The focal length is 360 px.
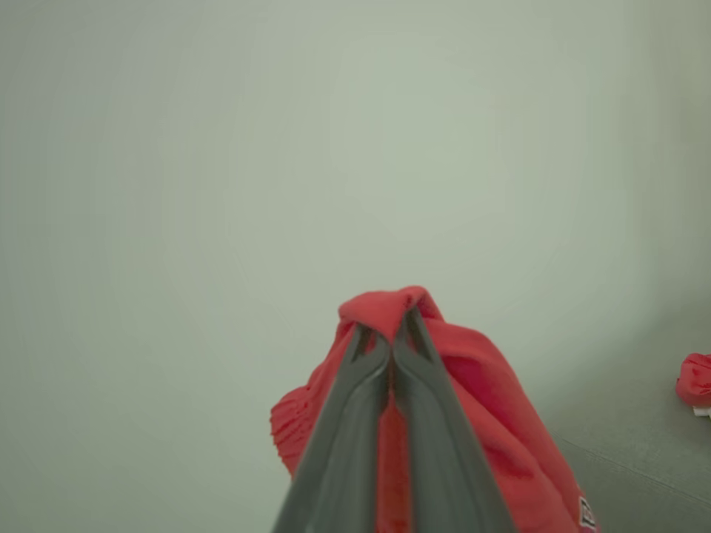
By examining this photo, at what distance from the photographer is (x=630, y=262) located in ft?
3.25

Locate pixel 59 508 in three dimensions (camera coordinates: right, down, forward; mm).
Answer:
(-436, 357, 563)

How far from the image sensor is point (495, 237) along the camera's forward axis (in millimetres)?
823

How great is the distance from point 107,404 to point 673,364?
0.93 metres

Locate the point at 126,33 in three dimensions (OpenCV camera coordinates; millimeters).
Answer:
(-350, -356, 567)

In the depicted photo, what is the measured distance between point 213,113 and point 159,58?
0.11 metres

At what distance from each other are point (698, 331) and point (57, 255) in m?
1.15

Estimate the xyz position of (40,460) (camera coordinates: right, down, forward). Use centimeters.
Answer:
(-45.5, 28.1, 55.6)

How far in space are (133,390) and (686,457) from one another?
0.78 metres

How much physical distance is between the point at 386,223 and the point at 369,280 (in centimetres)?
11.8

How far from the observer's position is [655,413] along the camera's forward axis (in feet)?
1.57

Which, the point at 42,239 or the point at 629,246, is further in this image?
the point at 629,246

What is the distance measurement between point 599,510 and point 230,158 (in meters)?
0.77

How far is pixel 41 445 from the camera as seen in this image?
0.56 metres

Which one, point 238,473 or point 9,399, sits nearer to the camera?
point 9,399

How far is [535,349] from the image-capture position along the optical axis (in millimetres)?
872

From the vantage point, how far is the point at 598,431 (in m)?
0.51

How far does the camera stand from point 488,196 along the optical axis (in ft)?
2.67

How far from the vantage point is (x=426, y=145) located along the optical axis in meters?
0.75

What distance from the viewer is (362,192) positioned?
709mm

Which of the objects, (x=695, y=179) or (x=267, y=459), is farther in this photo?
(x=695, y=179)
